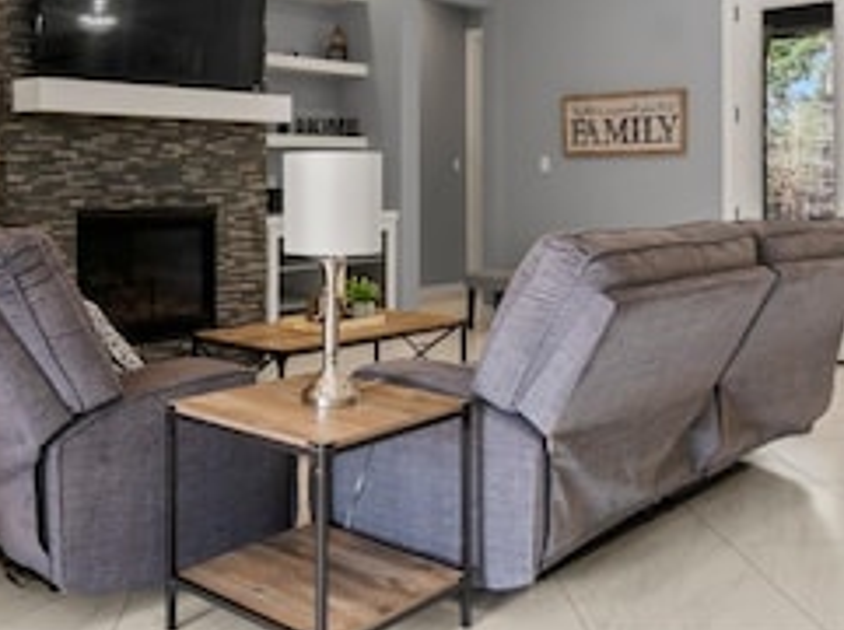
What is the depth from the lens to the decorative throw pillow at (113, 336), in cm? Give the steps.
Opposite edges: (82, 303), (141, 369)
Real span across the view ≈ 25.2 cm
Apparent span = √((141 - 82)² + (369 - 303)²) = 89 px
Focal length ≈ 990 px
Distance from the camera = focal length · real span / apparent span = 990 · 25.2 / 89 = 280.3 cm
